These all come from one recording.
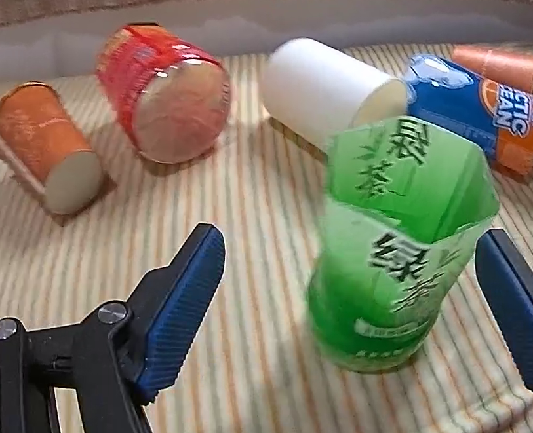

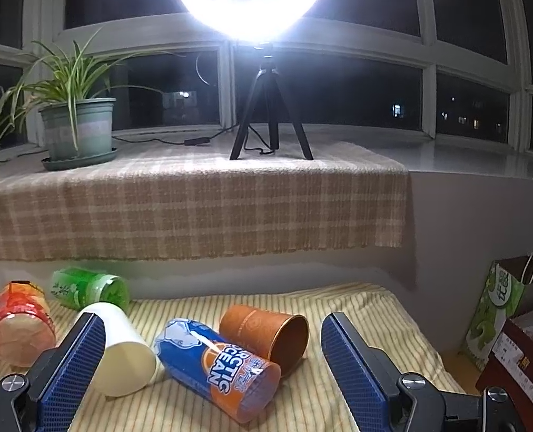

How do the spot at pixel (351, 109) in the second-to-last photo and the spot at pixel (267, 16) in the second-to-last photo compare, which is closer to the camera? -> I'd say the spot at pixel (351, 109) in the second-to-last photo.
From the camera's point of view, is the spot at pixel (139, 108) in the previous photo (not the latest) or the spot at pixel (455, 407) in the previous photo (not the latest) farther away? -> The farther one is the spot at pixel (139, 108) in the previous photo (not the latest).
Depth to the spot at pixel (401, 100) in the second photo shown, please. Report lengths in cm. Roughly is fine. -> It's about 131 cm away.
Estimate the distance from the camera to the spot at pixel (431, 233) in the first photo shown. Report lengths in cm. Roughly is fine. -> Somewhere near 15 cm.
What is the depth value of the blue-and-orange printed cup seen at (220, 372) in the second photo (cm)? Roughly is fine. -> 27 cm from the camera.
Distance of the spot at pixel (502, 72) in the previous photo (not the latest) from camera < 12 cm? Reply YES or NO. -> NO
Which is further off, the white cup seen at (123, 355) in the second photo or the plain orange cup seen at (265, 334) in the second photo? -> The plain orange cup is more distant.
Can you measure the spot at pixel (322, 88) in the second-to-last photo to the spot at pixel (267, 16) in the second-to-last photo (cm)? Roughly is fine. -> 20 cm
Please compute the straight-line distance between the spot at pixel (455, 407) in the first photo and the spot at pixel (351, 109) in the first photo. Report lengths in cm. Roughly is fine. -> Roughly 19 cm.
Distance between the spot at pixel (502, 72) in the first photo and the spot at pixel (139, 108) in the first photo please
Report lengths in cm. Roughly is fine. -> Around 30 cm, point to point.
